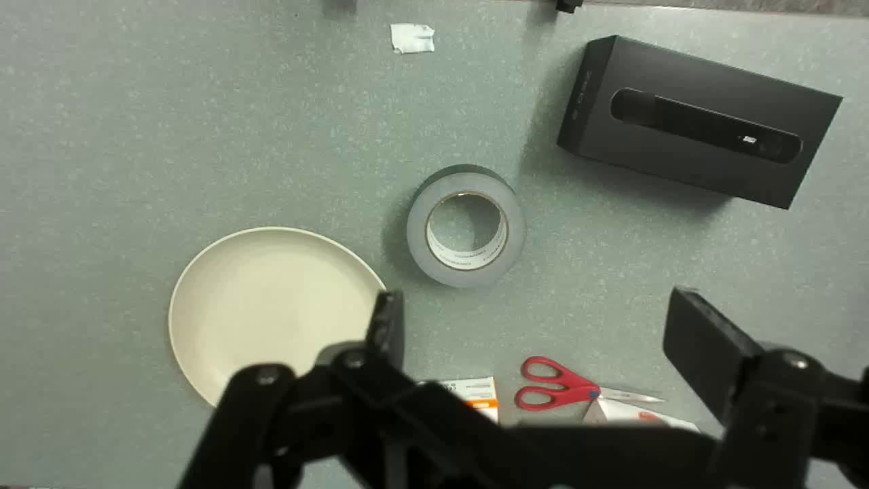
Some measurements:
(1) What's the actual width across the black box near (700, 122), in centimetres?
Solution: 10 cm
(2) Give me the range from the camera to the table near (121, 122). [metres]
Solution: 0.50 m
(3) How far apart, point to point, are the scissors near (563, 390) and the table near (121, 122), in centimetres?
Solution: 56 cm
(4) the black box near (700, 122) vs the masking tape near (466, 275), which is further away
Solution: the masking tape
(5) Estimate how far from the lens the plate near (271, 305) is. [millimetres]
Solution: 559 mm
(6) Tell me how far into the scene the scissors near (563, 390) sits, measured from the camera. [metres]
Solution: 0.60 m
